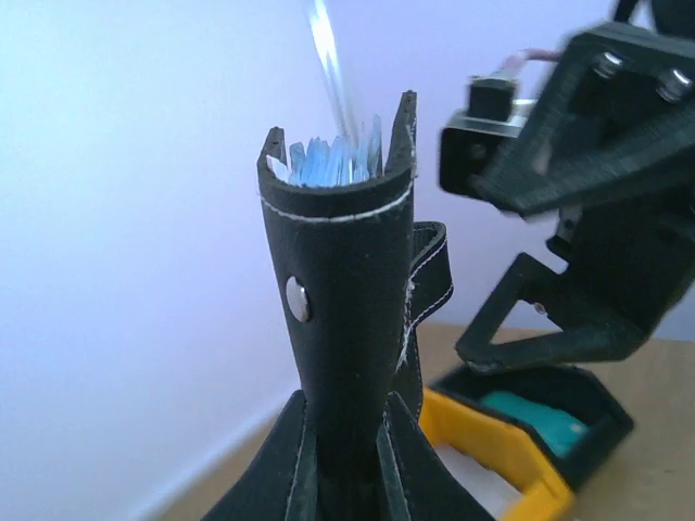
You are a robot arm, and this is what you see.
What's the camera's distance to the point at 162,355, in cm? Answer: Depth: 59.8 cm.
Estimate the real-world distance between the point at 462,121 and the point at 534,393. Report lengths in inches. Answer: Somewhere around 16.9 in.
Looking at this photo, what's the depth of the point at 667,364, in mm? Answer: 555 mm or so.
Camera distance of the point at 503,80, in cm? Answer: Roughly 21.1 cm from the viewpoint.
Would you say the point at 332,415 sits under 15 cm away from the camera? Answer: yes
